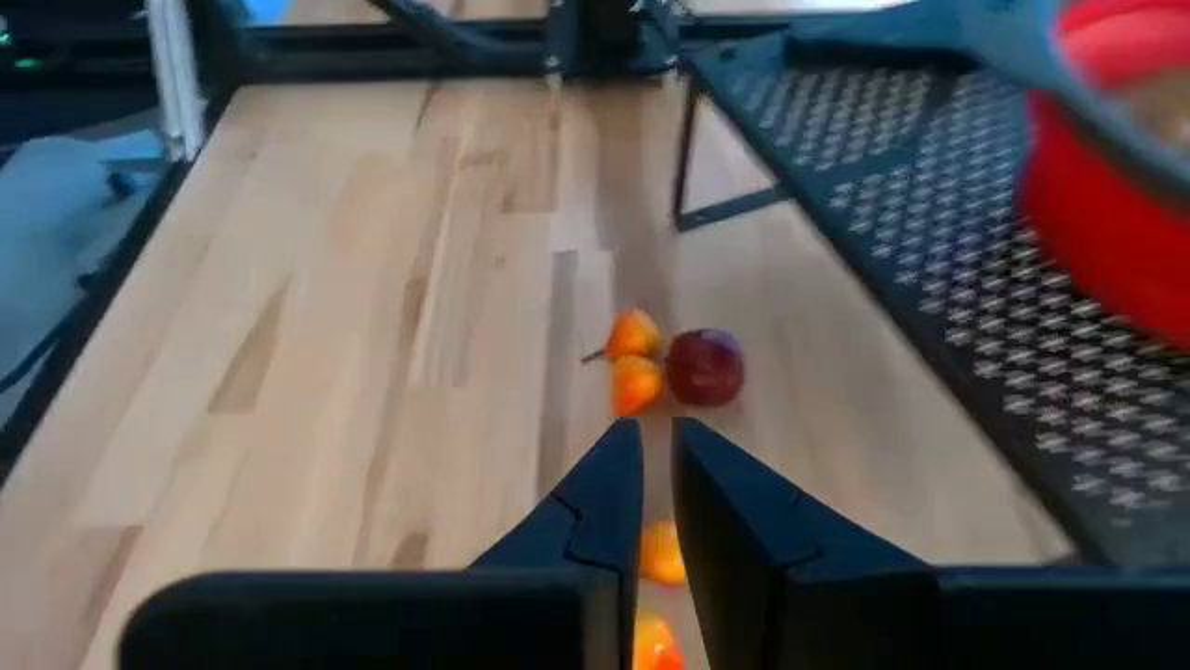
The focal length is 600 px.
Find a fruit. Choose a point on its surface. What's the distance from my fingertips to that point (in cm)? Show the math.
Where the fingertips would meet: at (666, 436), depth ≈ 10.9 cm
Fruit: at (703, 363), depth ≈ 34.3 cm
Ahead = object depth − fingertip depth = 34.3 − 10.9 = 23.4 cm
Right of the fingertips ≈ 4.4 cm
Down from the fingertips ≈ -0.1 cm
Straight-line distance = √(ahead² + right² + down²) = √(23.4² + 4.4² + (-0.1)²) = 23.8 cm
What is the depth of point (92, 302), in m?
0.424
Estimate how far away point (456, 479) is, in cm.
34.6
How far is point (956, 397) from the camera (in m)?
0.225
